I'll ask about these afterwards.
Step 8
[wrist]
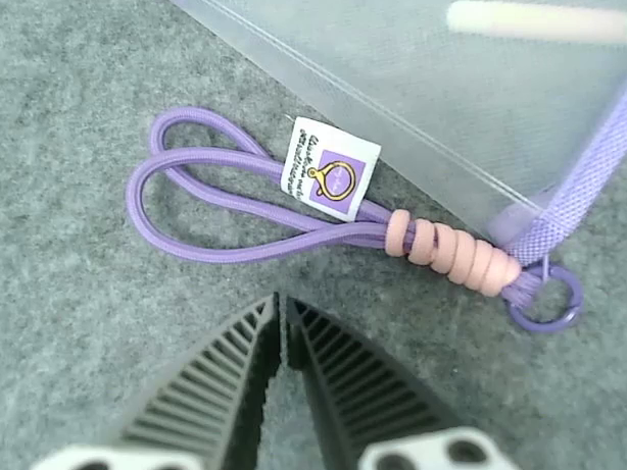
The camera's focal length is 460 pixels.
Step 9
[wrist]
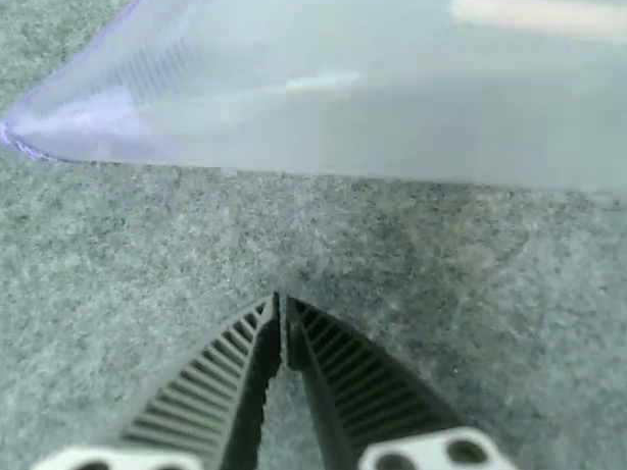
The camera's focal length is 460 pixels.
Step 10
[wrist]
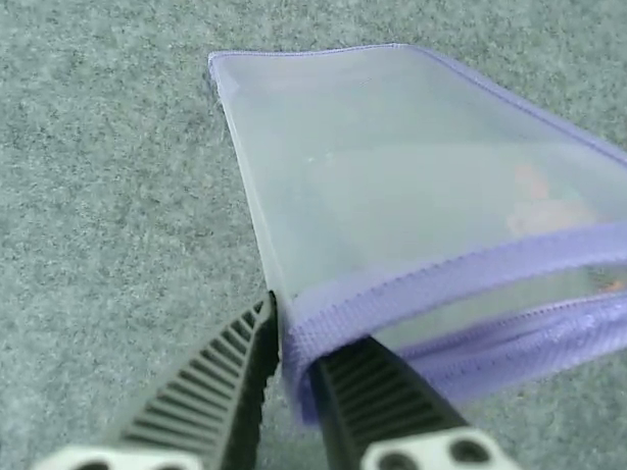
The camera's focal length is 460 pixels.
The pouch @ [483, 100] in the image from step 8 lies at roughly 0.171 m from the camera.
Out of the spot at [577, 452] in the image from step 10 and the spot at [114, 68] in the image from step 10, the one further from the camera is the spot at [577, 452] in the image from step 10.
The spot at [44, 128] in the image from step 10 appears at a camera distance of 0.248 m.
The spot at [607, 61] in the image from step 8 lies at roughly 0.174 m from the camera.
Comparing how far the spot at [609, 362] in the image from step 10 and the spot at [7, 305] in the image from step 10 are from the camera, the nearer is the spot at [7, 305] in the image from step 10.
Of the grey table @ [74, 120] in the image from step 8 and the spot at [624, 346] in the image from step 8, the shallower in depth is the spot at [624, 346] in the image from step 8.
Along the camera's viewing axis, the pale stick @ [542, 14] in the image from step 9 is 0.175 m out.
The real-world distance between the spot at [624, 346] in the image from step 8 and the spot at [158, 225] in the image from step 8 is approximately 0.159 m.
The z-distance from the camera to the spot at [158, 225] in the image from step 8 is 0.161 m.
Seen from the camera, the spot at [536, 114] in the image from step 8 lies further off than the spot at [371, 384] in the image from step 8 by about 0.076 m.
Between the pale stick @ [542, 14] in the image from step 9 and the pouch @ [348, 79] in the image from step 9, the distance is 0.079 m.
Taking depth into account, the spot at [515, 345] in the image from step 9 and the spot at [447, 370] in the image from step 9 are 0.024 m apart.
